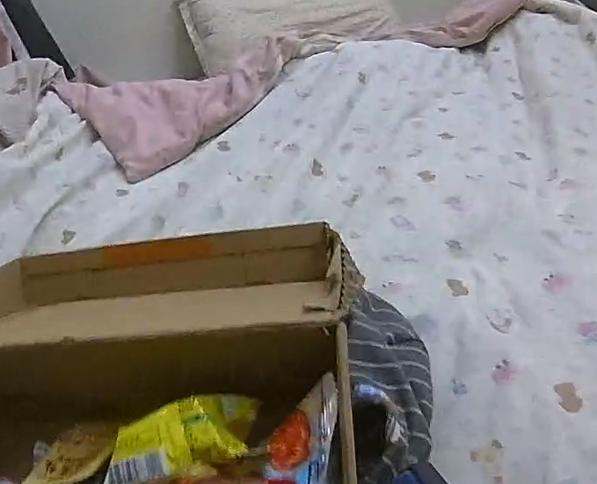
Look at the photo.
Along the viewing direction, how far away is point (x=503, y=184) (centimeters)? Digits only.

61.8

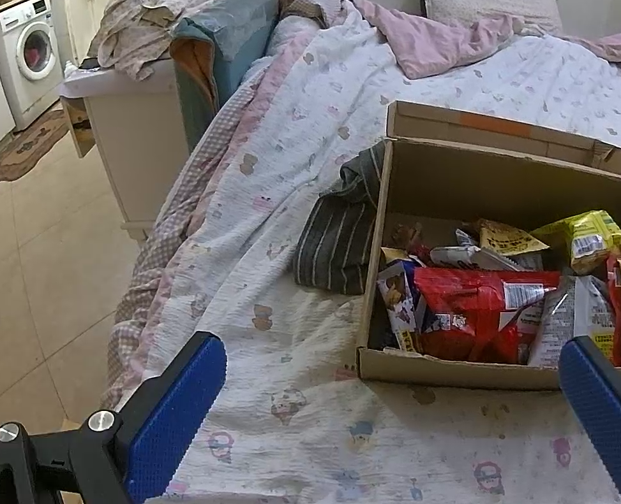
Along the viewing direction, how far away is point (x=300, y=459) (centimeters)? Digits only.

26.1

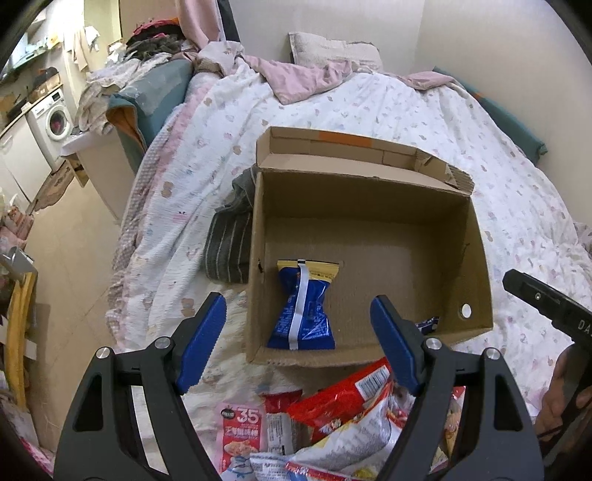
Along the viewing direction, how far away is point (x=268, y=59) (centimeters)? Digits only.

114.3

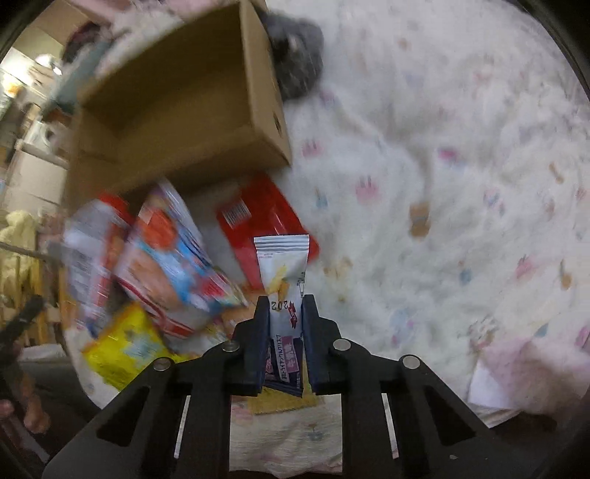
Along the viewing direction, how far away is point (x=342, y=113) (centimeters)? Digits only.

20.4

